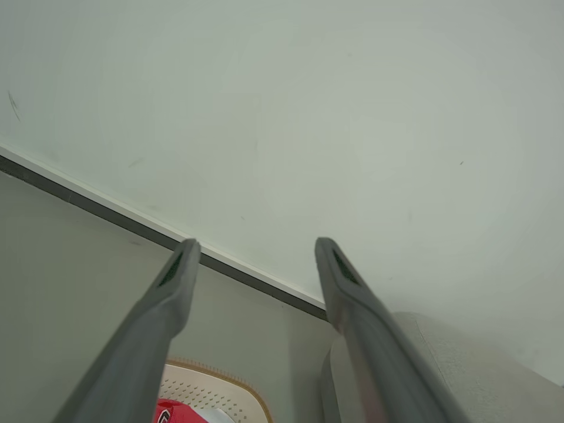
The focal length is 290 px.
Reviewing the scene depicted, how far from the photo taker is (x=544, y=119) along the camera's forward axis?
65.6cm

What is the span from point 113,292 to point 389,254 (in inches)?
28.28

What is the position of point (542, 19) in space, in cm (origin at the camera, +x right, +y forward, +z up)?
(47.3, 55.2, 35.0)

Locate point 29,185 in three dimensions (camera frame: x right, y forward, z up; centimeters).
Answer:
(-60.9, 62.6, 6.6)

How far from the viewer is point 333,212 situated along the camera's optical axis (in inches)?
29.52

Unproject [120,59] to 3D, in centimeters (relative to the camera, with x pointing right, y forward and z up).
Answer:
(-30.5, 52.2, 29.2)

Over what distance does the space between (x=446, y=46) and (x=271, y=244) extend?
566 millimetres

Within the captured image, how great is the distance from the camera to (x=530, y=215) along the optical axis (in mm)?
790

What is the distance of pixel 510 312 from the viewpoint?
1011 mm

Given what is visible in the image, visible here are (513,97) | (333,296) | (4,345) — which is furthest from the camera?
(513,97)

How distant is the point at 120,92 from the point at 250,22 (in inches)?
11.27

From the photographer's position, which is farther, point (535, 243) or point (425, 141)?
point (535, 243)

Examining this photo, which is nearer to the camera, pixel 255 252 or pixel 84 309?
pixel 84 309

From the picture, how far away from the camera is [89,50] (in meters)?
0.508

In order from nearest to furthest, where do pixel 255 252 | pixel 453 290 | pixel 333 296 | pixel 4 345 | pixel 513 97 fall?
pixel 333 296 → pixel 4 345 → pixel 513 97 → pixel 255 252 → pixel 453 290

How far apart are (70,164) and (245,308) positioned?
1.885 ft

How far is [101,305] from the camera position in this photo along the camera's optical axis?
21.38 inches

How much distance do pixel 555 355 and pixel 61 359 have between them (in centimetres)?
168.8

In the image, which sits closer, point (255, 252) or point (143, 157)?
point (143, 157)

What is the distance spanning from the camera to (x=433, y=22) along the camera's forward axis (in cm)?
54.3

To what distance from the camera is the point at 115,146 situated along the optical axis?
0.609 meters

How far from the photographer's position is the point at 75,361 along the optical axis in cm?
44.4

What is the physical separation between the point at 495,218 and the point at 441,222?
140mm
